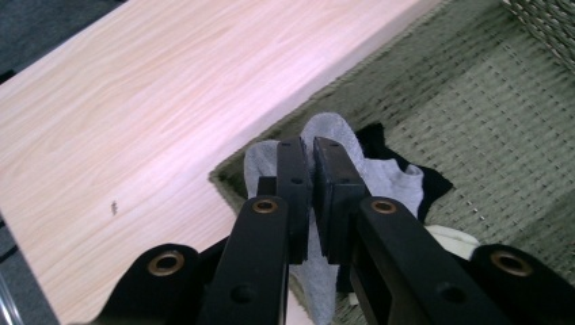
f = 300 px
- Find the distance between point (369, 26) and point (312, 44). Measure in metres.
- 0.073 metres.
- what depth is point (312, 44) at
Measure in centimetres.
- 35.9 centimetres.
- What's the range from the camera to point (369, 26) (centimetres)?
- 35.9 centimetres.
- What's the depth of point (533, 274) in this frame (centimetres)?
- 5.6 centimetres.
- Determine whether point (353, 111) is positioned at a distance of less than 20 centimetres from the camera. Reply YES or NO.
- NO.
